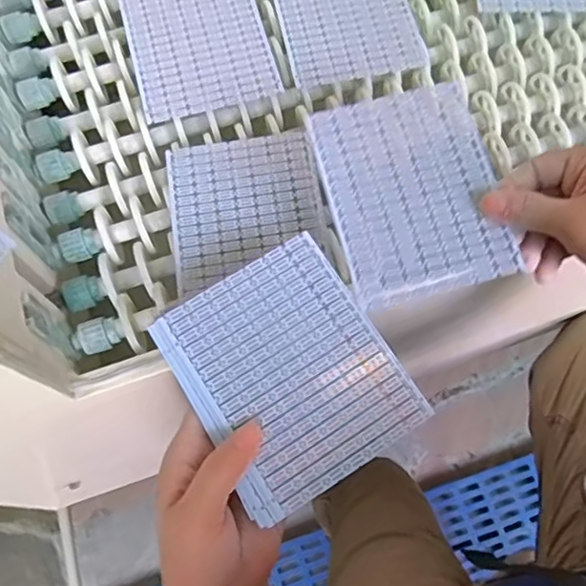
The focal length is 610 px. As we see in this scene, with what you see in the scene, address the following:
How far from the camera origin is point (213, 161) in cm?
43.7

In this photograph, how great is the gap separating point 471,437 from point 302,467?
1.036 metres

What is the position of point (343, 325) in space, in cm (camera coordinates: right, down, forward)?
(3.0, 1.9, 35.1)

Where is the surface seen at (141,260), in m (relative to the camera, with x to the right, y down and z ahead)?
(-0.099, -0.021, 0.420)

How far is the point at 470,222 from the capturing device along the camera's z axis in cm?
36.4

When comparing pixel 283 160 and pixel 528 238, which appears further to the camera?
pixel 283 160

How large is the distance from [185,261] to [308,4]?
0.770ft

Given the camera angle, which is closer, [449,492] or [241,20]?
[241,20]

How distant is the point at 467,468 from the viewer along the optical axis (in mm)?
1239

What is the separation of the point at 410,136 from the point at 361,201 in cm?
5.4

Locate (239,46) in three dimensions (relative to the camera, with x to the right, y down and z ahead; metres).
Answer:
(-0.039, -0.185, 0.477)

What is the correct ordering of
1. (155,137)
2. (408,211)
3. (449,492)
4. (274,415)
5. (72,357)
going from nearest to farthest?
(274,415)
(408,211)
(72,357)
(155,137)
(449,492)

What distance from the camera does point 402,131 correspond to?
1.257ft

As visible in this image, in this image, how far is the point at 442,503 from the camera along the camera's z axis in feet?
4.010

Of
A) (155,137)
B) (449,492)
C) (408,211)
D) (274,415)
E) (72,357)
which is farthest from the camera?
(449,492)

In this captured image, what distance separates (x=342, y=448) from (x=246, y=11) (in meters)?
0.346

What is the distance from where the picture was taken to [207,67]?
1.544 feet

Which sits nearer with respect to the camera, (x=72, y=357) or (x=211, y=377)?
(x=211, y=377)

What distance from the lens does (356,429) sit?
13.06 inches

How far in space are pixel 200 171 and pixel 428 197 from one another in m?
0.160

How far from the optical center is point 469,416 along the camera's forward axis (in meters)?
1.295

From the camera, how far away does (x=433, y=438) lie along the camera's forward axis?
1.275 meters

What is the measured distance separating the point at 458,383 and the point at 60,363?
1.082 meters
